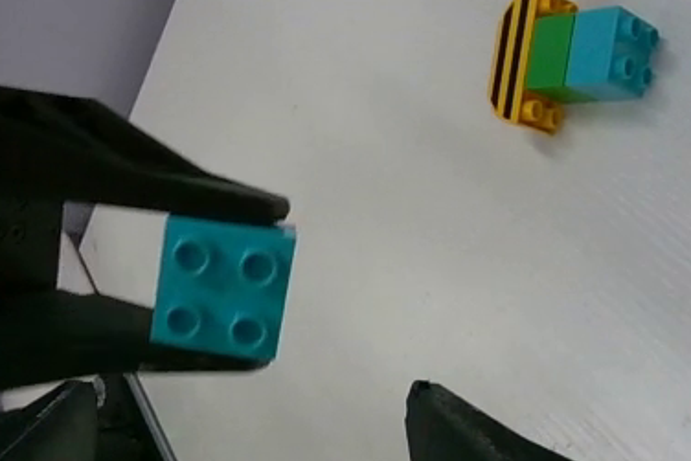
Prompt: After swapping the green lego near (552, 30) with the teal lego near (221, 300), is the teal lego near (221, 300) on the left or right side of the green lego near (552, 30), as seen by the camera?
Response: right

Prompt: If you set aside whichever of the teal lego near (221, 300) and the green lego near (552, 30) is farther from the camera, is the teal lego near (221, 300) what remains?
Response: yes

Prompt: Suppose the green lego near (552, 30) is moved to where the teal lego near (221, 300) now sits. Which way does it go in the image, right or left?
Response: left

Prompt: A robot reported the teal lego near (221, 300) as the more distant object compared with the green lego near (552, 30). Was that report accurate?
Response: no

